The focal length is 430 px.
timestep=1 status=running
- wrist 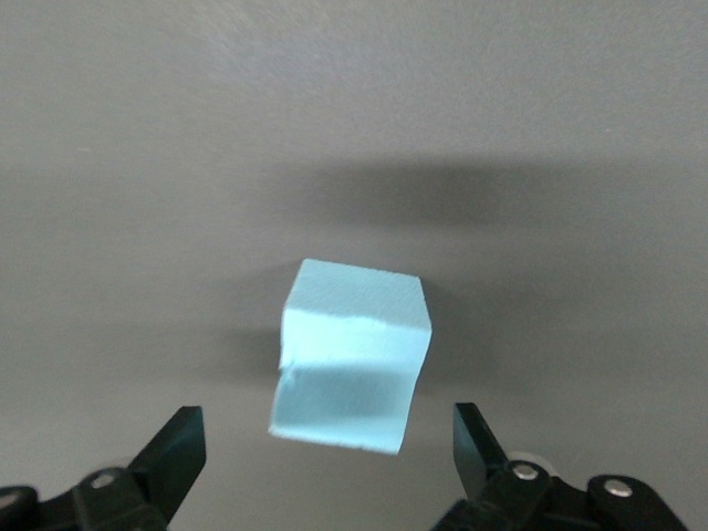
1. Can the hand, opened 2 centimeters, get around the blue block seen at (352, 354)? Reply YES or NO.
NO.
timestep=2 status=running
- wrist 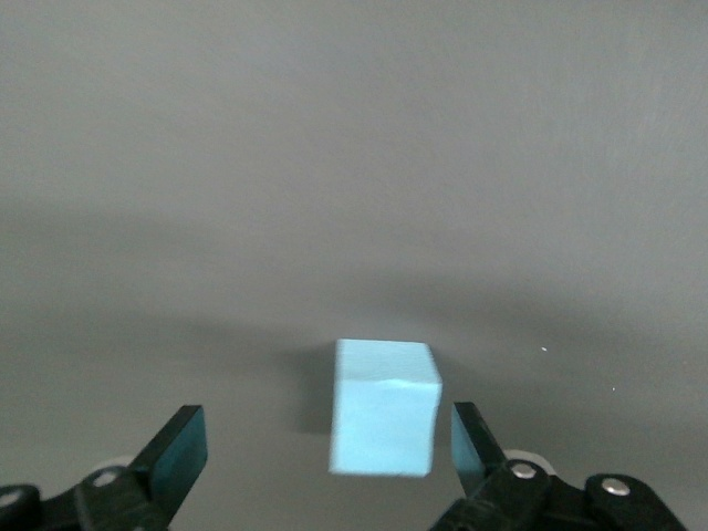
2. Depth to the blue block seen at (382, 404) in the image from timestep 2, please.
23.0 centimeters.
